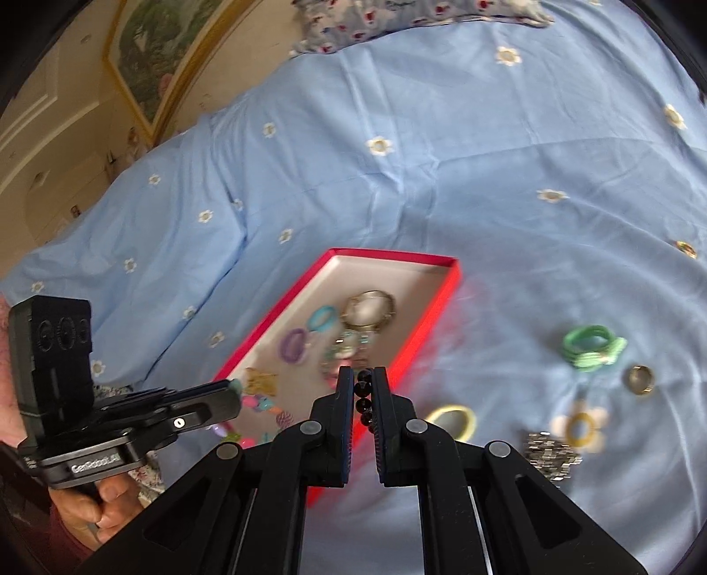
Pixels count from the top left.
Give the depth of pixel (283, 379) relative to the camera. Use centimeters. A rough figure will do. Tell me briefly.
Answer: Depth: 30 cm.
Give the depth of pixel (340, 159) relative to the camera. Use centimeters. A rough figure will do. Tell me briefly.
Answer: Depth: 52 cm.
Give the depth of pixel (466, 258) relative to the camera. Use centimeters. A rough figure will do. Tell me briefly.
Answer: Depth: 30 cm.
